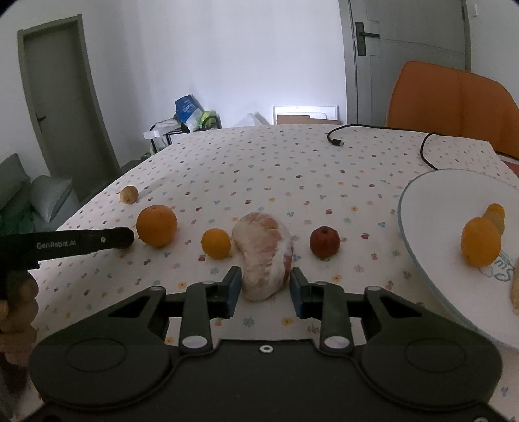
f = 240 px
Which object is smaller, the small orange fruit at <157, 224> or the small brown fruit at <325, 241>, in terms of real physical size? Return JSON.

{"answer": "small brown fruit"}

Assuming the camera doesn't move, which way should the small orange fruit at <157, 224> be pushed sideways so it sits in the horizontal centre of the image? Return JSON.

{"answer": "right"}

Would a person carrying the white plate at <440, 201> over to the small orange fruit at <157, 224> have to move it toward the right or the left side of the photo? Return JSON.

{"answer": "left"}

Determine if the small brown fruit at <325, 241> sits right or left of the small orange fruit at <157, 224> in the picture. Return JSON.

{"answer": "right"}

